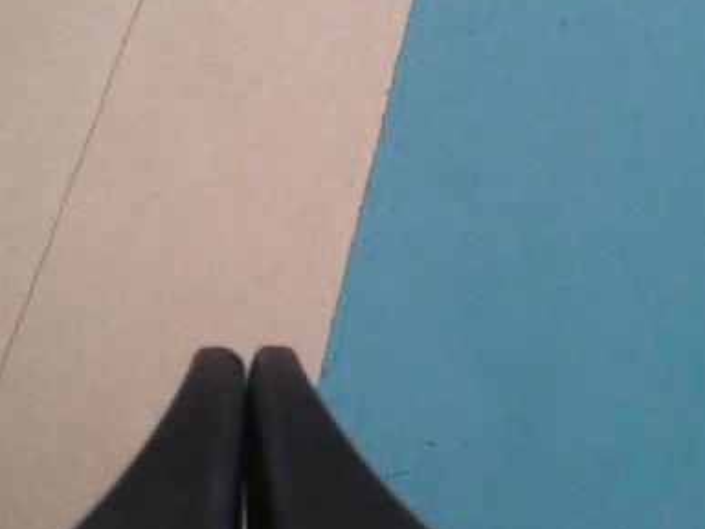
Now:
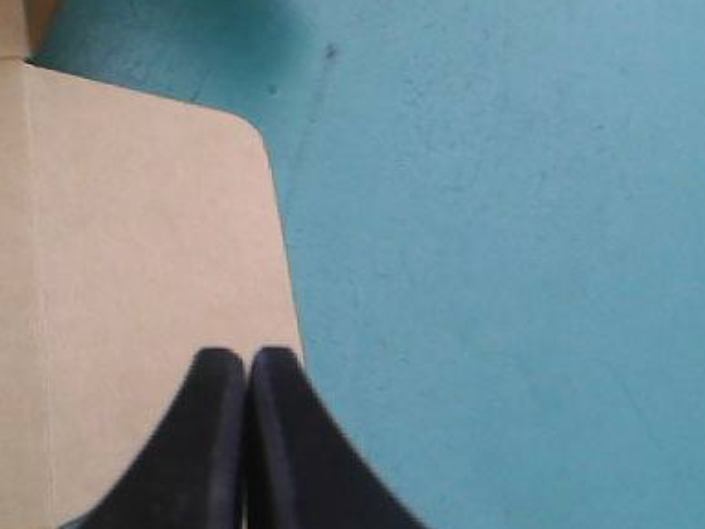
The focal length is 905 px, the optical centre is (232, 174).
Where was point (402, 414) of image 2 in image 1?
[387, 268]
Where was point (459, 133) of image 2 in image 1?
out of view
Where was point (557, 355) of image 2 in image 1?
[557, 219]
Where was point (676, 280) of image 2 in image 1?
[691, 150]
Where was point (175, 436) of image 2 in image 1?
on the gripper
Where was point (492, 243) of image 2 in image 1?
[502, 94]
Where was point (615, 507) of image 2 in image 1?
[600, 381]
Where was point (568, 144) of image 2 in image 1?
out of view
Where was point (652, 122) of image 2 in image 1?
out of view
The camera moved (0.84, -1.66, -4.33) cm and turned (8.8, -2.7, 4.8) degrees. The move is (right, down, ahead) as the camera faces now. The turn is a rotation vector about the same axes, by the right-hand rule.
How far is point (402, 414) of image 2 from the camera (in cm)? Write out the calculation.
In image 1: (387, 268)
Lens distortion: small
Corrected for the turn = (387, 268) rotated by (-8.8, 2.7, -4.8) degrees = (450, 398)
Disparity in x = 450 − 402 = 48 px
Pixels from centre = 450 − 232 = 218 px
Depth = (focal length × move right − pixels from centre × move ahead) / disparity = (905 × 0.84 − 218 × (-4.33)) / 48 = (760.2 − (-943.94)) / 48 = 1704.14 / 48 = 35.5 cm
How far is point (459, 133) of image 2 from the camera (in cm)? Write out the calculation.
In image 1: out of view, so can't triangulate
Depth by eye ≈ 42.1 cm
